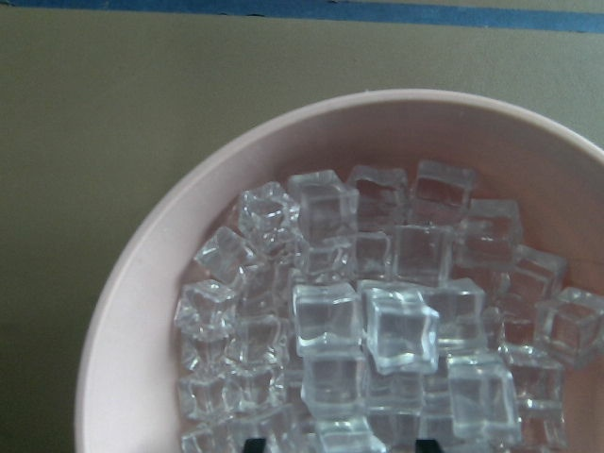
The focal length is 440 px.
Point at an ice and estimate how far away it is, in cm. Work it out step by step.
Location: (327, 320)
Opposite edges: (294, 321), (361, 314)
Span in pixels = sqrt((361 - 294)^2 + (321 - 314)^2) = 67 px
Real span ≈ 2.6 cm
Distance = focal length * real span / span in pixels = 440 * 2.6 / 67 = 17.1 cm
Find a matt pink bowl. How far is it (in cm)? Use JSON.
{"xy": [531, 160], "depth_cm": 14.9}
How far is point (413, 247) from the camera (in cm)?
17.6
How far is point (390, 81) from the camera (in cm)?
22.8
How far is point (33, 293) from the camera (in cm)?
22.7
